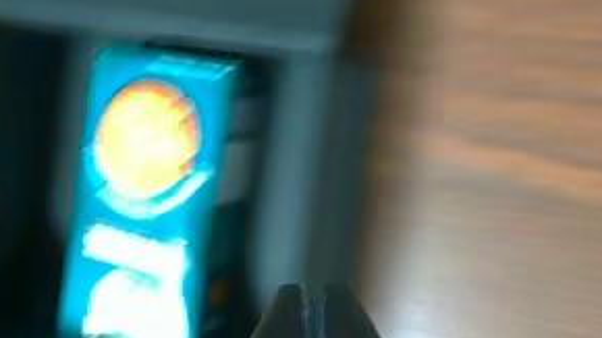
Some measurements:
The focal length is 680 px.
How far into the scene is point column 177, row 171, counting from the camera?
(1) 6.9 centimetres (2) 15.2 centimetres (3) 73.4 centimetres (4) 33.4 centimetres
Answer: 4
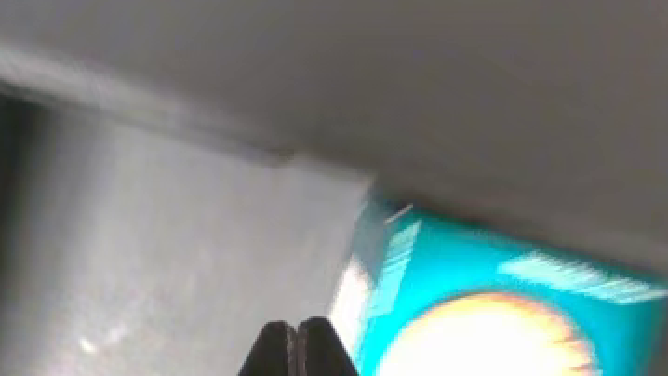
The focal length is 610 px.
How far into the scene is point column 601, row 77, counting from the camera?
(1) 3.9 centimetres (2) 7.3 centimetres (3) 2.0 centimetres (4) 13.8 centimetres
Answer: 4
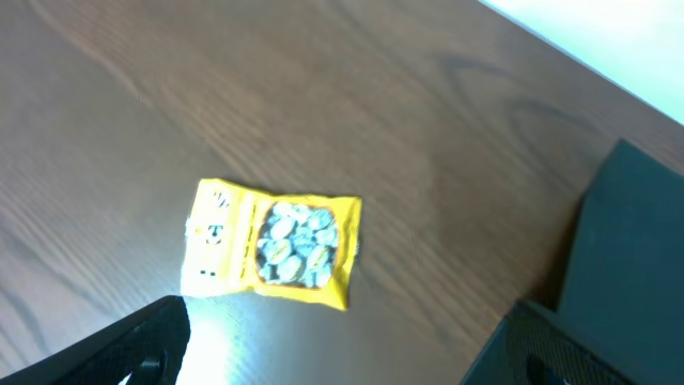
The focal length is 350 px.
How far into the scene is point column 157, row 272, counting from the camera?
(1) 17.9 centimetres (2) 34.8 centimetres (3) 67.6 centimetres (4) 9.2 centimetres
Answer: 2
